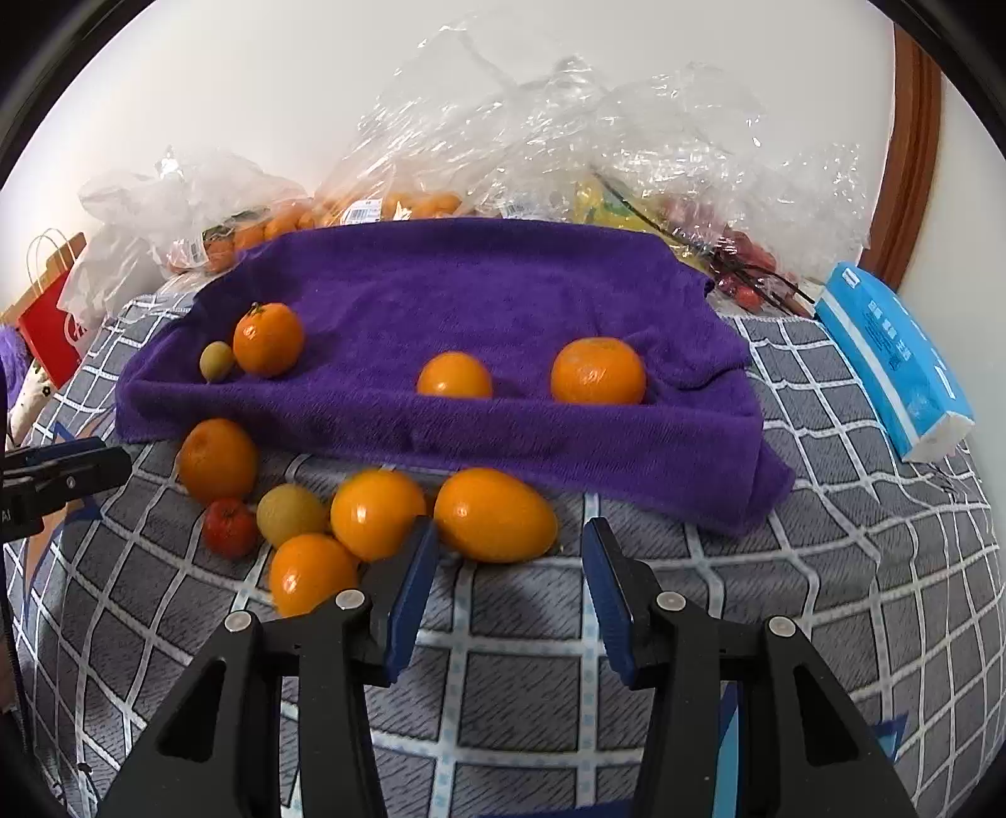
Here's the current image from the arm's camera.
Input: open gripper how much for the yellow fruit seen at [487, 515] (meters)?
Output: 0.029 meters
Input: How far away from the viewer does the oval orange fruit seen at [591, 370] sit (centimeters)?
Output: 15.7 centimeters
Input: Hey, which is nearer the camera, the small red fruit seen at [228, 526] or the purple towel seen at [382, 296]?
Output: the small red fruit
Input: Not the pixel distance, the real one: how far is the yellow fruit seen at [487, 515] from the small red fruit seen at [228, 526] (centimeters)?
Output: 10.2 centimeters
